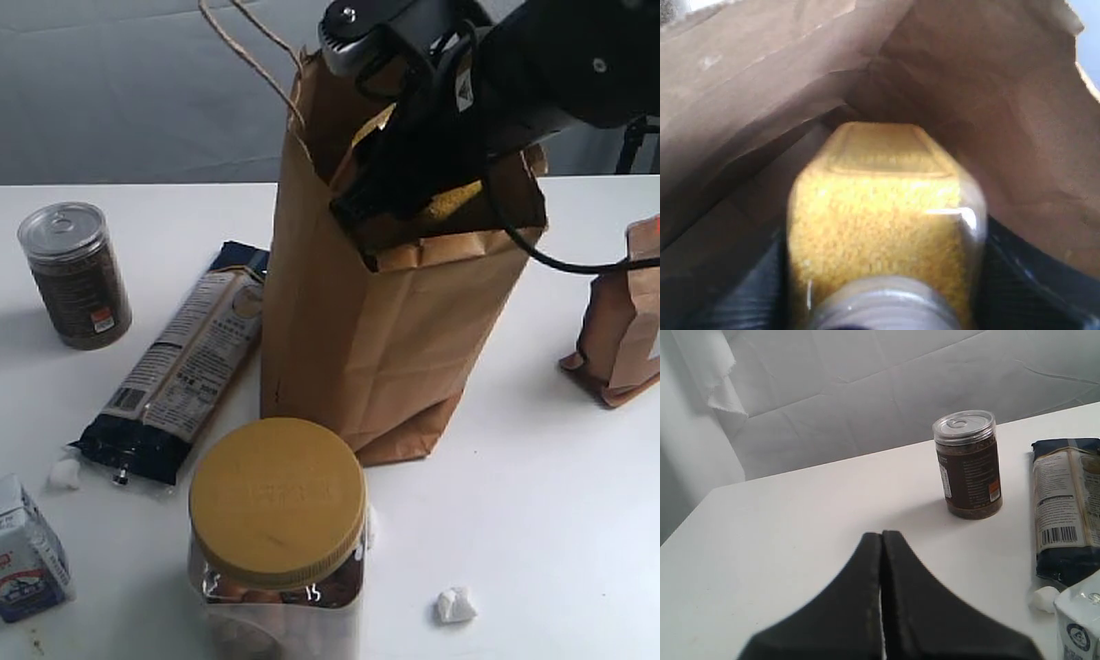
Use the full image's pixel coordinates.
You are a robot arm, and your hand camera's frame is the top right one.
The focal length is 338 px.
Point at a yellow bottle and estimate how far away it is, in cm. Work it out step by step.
Location: (884, 226)
Endpoints: (786, 223), (986, 227)
Apparent size = √((986 - 786)² + (227 - 223)²) = 200 px
Actual size ≈ 5.2 cm
Distance from the camera = focal length · actual size / apparent size = 338 · 5.2 / 200 = 8.8 cm
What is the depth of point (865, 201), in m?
0.08
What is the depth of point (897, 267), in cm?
8.3
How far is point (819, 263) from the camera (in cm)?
8.3
